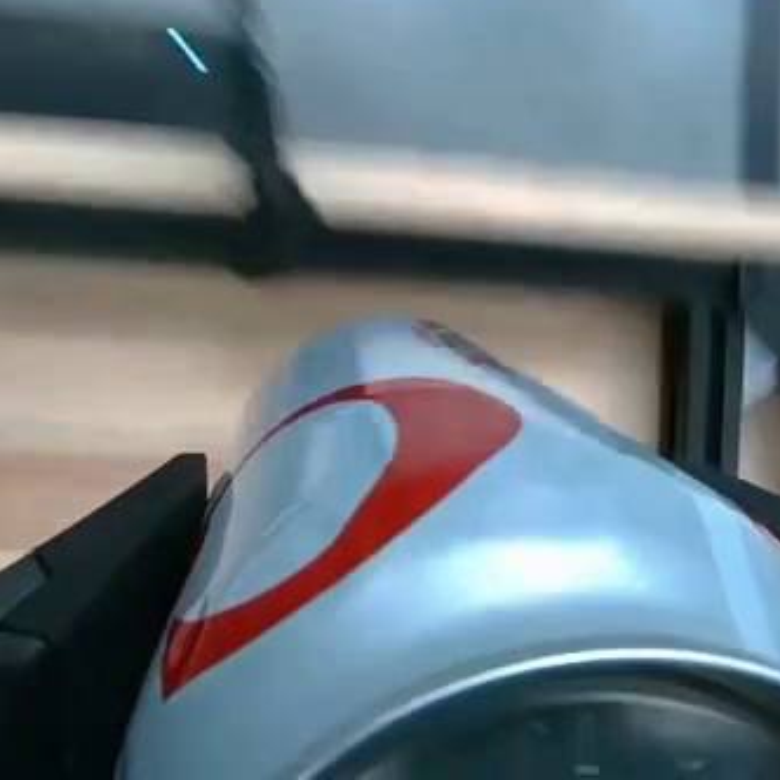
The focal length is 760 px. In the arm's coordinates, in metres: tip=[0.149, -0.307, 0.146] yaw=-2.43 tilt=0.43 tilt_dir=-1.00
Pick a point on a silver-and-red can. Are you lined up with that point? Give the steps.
Silver-and-red can: pixel (492, 548)
Spot straight below the gripper: (461, 486)
Offset right in the picture ≈ -0.006 m, after correcting for the viewing angle (in raw pixels, the point is right of the landing spot)
Offset up in the picture ≈ 0.000 m
Picture right, in the arm's axes = (cos(yaw), sin(yaw)) = (cos(-2.43), sin(-2.43)) = (-0.757, -0.653)
Picture up, in the arm's axes = (-sin(yaw), cos(yaw)) = (0.653, -0.757)
Move = offset right × picture right + offset up × picture up = -0.006 × (-0.757, -0.653) + 0.000 × (0.653, -0.757) = (0.005, 0.004) m
Goal = tip + move = (0.149, -0.307) + (0.005, 0.004) = (0.154, -0.303) m
Length of the move = √(0.005² + 0.004²) = 0.006 m
Lined up (within 0.02 m)? 0.006 < 0.02, so yes
